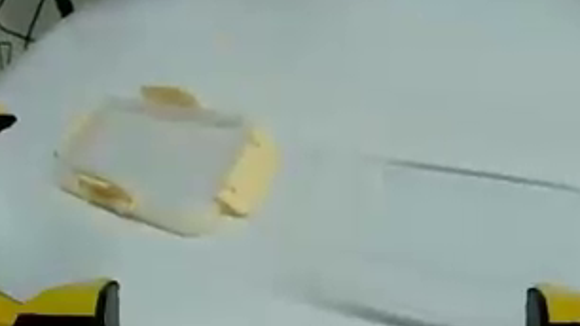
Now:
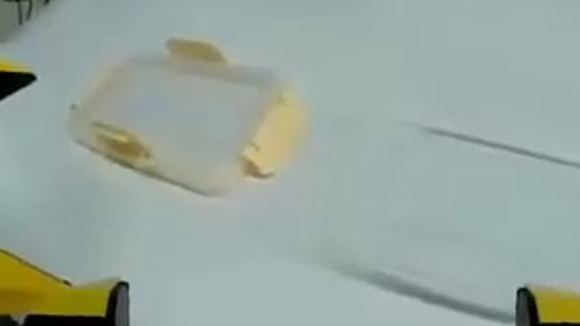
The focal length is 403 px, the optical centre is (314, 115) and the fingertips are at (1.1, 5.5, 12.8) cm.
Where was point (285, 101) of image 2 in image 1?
[257, 143]
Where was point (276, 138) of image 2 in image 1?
[251, 179]
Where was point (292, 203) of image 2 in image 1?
[269, 241]
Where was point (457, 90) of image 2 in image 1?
[423, 120]
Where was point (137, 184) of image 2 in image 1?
[119, 227]
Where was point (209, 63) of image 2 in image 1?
[182, 108]
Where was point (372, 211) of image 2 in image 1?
[346, 245]
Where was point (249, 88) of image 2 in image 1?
[221, 130]
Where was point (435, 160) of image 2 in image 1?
[404, 192]
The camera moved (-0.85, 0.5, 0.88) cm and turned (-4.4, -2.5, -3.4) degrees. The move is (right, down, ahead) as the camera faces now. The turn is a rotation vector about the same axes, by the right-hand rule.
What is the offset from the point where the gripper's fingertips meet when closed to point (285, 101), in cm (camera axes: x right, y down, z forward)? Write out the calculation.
Match in image 1: (257, 143)
Lens distortion: small
Corrected for the turn = (257, 143) rotated by (4.4, 2.5, 3.4) degrees = (274, 109)
Shift in x = 274 - 285 = -11 px
Pixels from centre = 274 - 314 = -40 px
Depth = (focal length * move right - pixels from centre * move ahead) / shift = (403 * (-0.85) - (-40) * 0.88) / (-11) = (-342.55 - (-35.2)) / (-11) = -307.35 / (-11) = 27.9 cm
Right of the camera = (x - centre x) * depth / focal length = (285 - 314) * 27.9 / 403 = -2.0 cm
Down from the camera = (y - centre y) * depth / focal length = (101 - 115) * 27.9 / 403 = -1.0 cm
Offset = (right, down, depth) - fingertips = (-2.0, -1.0, 27.9) - (1.1, 5.5, 12.8) = (-3.1, -6.5, 15.1) cm
Would closing now pinch that exact spot? no
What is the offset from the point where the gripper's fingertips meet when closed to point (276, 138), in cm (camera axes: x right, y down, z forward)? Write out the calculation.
Match in image 1: (251, 179)
Lens distortion: too large to triangulate
Estimated depth ≈ 25.9 cm
Right of the camera = (x - centre x) * depth / focal length = (276 - 314) * 25.9 / 403 = -2.4 cm
Down from the camera = (y - centre y) * depth / focal length = (138 - 115) * 25.9 / 403 = 1.5 cm
Offset = (right, down, depth) - fingertips = (-2.4, 1.5, 25.9) - (1.1, 5.5, 12.8) = (-3.5, -4.0, 13.1) cm
Would closing now pinch that exact spot? no
